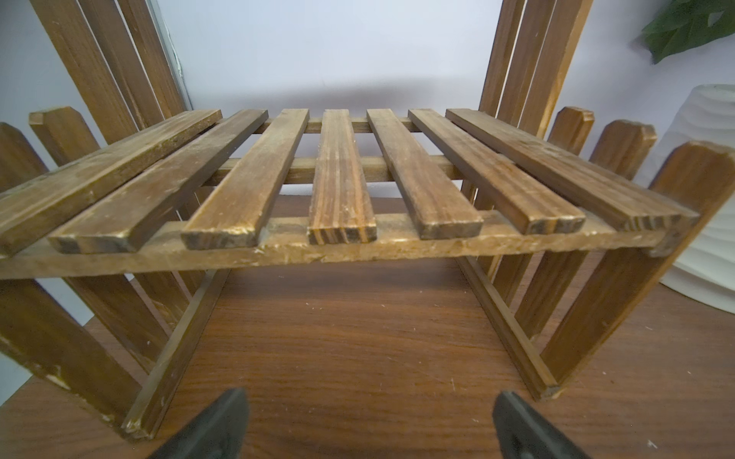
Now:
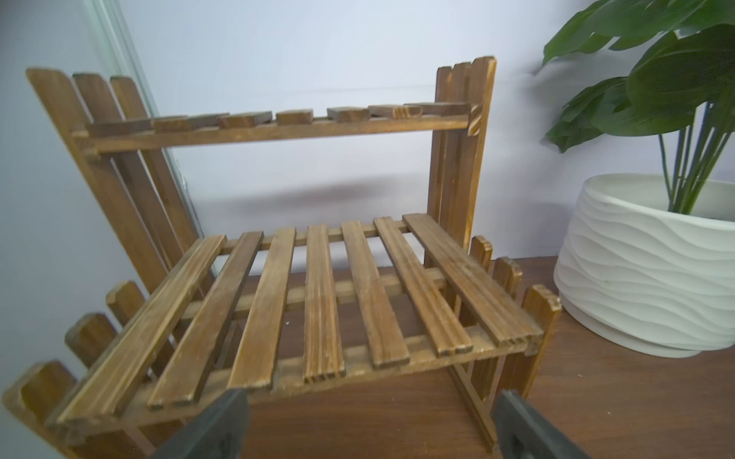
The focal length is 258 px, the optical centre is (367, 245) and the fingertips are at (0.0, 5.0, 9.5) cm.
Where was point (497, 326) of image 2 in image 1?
[620, 202]
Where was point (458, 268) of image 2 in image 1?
[536, 149]
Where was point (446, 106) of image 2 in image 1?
out of view
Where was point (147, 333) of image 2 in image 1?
[87, 171]
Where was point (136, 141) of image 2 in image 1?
out of view
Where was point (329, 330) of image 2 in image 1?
[351, 187]
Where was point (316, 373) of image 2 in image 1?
[329, 227]
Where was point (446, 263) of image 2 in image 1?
[517, 144]
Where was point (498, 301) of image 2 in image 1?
[610, 180]
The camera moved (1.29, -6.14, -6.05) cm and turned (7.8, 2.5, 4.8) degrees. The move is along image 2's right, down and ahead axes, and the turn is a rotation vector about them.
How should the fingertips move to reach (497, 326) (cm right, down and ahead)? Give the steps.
Match in image 1: (620, 202)
Lens distortion: small
Without the rotation = (620, 202) rotated by (-7.8, -2.5, -4.8) degrees = (592, 219)
Shift in y = 219 - 326 = -107 px
Pixels from centre = 219 - 245 = -26 px
Depth = (focal length * move down - pixels from centre * move ahead) / shift = (258 * (-6.14) - (-26) * (-6.05)) / (-107) = (-1584.12 - 157.3) / (-107) = -1741.42 / (-107) = 16.3 cm
Right of the camera ≈ 8.2 cm
Down from the camera ≈ 4.8 cm
From the fingertips = (right, down, depth) - fingertips = (8.2, 4.8, 16.3) - (0.0, 5.0, 9.5) = (8.2, -0.2, 6.8) cm
If I closed now, would that point be between the fingertips? no
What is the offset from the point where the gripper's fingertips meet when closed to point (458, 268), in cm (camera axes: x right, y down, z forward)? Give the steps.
Match in image 1: (536, 149)
Lens distortion: small
Without the rotation = (536, 149) rotated by (-7.8, -2.5, -4.8) degrees = (507, 177)
Shift in y = 177 - 268 = -91 px
Pixels from centre = 177 - 245 = -68 px
Depth = (focal length * move down - pixels from centre * move ahead) / shift = (258 * (-6.14) - (-68) * (-6.05)) / (-91) = (-1584.12 - 411.4) / (-91) = -1995.52 / (-91) = 21.9 cm
Right of the camera ≈ 7.8 cm
Down from the camera ≈ 1.8 cm
From the fingertips = (right, down, depth) - fingertips = (7.8, 1.8, 21.9) - (0.0, 5.0, 9.5) = (7.8, -3.2, 12.4) cm
If I closed now, would that point be between the fingertips? no
